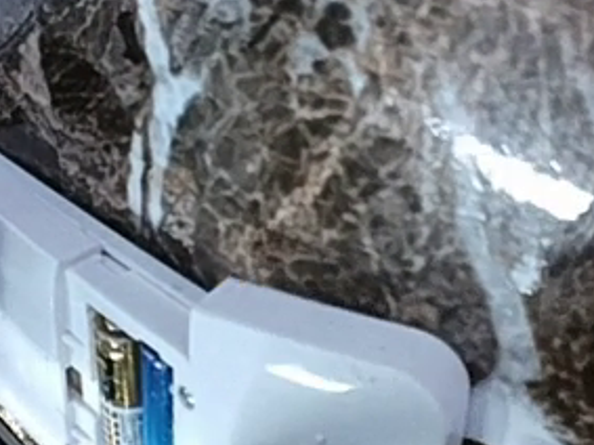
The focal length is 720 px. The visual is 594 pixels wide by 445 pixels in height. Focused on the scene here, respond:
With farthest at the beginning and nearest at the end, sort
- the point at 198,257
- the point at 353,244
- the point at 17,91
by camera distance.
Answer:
the point at 17,91, the point at 198,257, the point at 353,244

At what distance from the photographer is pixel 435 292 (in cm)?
8.7

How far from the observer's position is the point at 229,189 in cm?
10.5

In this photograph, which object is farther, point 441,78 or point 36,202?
point 36,202

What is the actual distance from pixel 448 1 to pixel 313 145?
1.06 inches

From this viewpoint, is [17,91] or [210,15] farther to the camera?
[17,91]

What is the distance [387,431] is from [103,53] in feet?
0.24

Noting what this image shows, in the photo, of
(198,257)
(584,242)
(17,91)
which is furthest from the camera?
(17,91)

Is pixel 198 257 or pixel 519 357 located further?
pixel 198 257

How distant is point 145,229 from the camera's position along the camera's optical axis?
0.400 ft

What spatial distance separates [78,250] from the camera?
0.12 meters

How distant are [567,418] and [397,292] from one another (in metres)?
0.03

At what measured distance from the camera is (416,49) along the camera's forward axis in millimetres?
77

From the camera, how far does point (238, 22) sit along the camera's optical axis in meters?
0.09

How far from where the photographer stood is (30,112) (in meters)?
0.14

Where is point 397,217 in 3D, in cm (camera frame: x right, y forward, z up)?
(1.2, 8.7, 0.1)

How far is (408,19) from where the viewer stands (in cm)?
7.7

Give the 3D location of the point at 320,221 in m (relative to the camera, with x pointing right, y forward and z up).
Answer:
(0.003, 0.095, 0.000)

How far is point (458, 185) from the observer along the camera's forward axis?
80 mm

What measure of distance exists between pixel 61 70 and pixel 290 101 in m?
0.05

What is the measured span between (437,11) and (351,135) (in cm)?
2.0

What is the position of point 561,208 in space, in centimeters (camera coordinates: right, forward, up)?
(2.8, 7.3, 0.1)
